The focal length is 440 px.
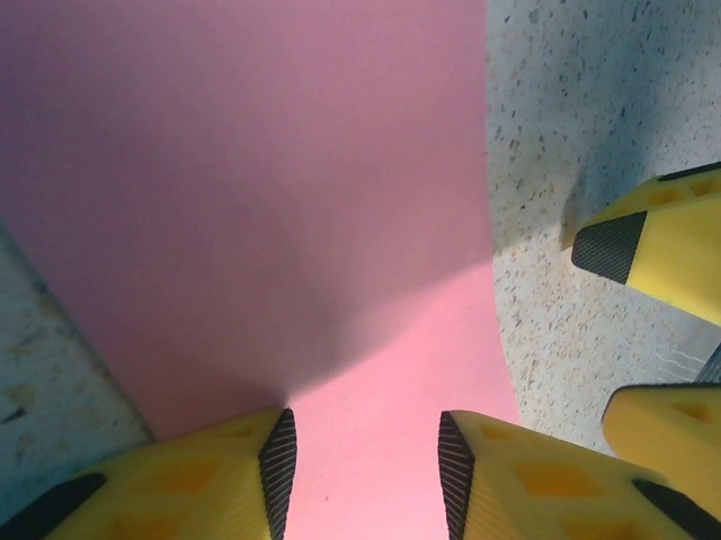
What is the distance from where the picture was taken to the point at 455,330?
0.418 ft

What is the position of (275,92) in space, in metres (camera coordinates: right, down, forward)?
(-0.014, -0.029, 0.072)

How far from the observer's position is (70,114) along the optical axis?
0.06m

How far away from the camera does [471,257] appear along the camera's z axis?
122 mm

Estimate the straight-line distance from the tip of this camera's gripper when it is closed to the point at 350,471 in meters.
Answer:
0.03

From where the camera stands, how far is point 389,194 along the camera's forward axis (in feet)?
0.31

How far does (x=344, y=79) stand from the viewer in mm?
80

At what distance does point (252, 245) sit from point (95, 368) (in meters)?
0.03

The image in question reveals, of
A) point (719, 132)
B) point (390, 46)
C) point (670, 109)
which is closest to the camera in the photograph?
point (390, 46)

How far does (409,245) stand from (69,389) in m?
0.07

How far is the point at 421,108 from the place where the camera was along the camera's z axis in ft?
0.31

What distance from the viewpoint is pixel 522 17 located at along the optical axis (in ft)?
0.35

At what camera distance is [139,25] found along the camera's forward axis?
2.26 inches

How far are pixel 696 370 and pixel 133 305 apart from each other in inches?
20.94

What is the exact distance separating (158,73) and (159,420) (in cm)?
5.5

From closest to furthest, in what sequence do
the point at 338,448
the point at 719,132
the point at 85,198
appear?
1. the point at 85,198
2. the point at 338,448
3. the point at 719,132

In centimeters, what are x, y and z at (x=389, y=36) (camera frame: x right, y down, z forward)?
(0.6, -4.5, 8.4)

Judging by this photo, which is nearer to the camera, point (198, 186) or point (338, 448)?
point (198, 186)

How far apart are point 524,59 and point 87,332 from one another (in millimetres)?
116

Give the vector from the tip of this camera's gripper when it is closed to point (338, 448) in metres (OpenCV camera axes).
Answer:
(-0.007, 0.010, 0.015)

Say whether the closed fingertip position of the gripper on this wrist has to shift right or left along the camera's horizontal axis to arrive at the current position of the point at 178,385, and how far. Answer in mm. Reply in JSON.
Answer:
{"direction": "left", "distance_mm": 33}

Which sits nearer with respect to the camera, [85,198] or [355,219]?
[85,198]

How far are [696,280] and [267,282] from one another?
14.6cm

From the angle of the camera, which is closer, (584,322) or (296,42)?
(296,42)

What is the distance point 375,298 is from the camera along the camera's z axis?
0.10 m

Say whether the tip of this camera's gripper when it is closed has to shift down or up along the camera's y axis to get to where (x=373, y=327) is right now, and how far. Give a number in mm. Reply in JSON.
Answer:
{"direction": "up", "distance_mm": 20}

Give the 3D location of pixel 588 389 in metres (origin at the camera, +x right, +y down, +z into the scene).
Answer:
(0.118, 0.062, 0.224)
